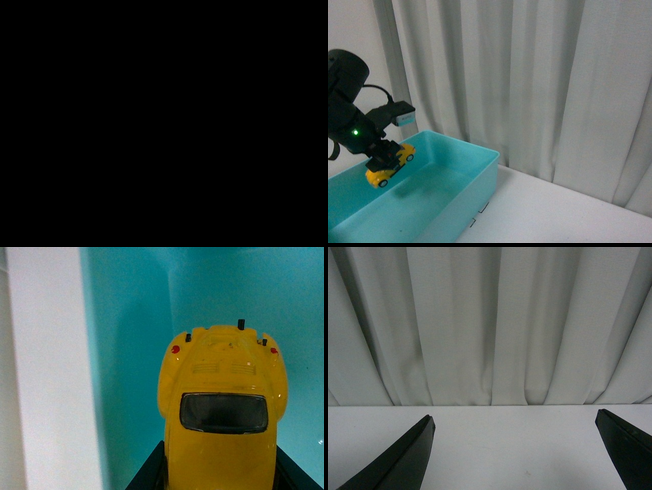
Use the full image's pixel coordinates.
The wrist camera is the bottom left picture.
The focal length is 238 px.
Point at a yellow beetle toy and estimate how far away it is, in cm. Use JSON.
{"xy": [220, 425], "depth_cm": 7.2}
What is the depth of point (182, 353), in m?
0.082
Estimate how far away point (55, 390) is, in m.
0.245
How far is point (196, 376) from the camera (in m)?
0.075
